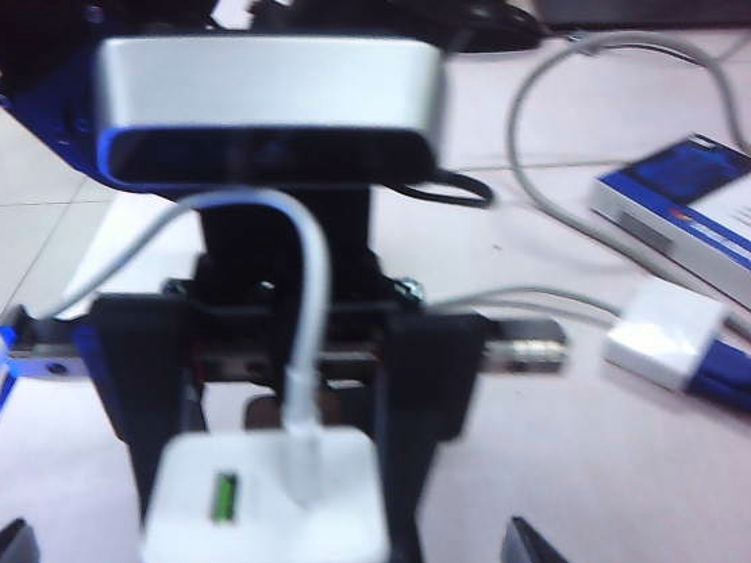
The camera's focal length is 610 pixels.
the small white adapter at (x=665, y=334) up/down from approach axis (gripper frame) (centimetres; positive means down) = 11
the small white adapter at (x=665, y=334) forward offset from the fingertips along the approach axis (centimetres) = 19
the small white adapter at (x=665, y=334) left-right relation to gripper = right
